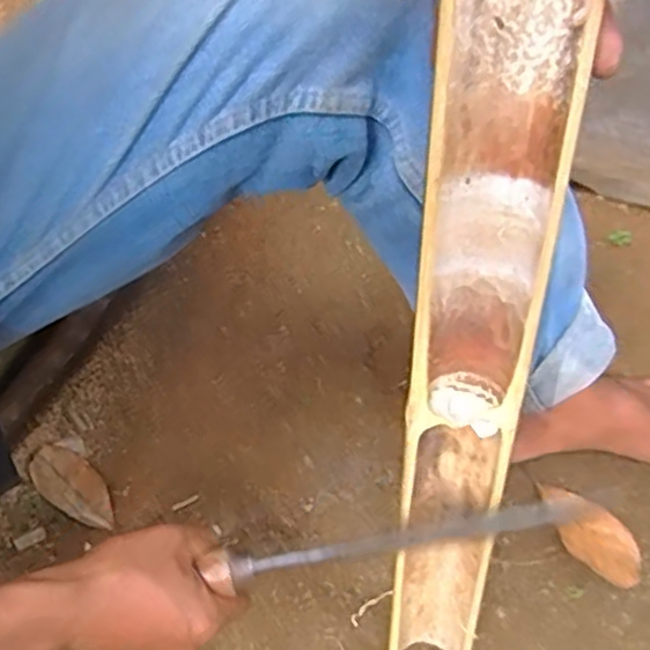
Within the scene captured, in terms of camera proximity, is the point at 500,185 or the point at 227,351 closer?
the point at 500,185

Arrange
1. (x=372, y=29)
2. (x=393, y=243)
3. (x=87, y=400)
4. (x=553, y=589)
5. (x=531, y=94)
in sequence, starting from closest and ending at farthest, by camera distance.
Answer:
(x=531, y=94) < (x=372, y=29) < (x=393, y=243) < (x=553, y=589) < (x=87, y=400)

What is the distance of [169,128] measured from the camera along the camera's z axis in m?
0.395

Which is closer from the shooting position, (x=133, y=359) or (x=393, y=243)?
(x=393, y=243)

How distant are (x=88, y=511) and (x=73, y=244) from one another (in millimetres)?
296

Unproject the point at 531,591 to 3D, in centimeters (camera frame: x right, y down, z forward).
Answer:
(17.2, 22.7, 62.0)

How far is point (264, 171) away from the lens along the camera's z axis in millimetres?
438

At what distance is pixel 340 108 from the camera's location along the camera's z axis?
409 millimetres

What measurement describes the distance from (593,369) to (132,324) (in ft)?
1.424

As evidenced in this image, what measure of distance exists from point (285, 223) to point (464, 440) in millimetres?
441

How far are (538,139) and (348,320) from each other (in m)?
0.422

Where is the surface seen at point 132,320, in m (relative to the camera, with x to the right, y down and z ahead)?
(-0.203, -0.003, 0.747)

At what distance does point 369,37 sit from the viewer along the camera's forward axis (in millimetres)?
390

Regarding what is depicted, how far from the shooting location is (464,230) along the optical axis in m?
0.382

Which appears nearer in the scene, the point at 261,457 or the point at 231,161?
the point at 231,161

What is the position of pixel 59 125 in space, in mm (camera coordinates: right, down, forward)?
(-146, -107, 395)

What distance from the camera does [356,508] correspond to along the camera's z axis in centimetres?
63.9

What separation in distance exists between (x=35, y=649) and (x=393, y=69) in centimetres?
36.5

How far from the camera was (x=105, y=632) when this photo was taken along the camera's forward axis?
0.372 meters

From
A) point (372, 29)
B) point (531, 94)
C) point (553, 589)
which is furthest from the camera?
point (553, 589)

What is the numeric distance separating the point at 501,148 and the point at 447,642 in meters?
0.382

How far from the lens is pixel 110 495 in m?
0.629

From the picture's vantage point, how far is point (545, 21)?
0.331 meters
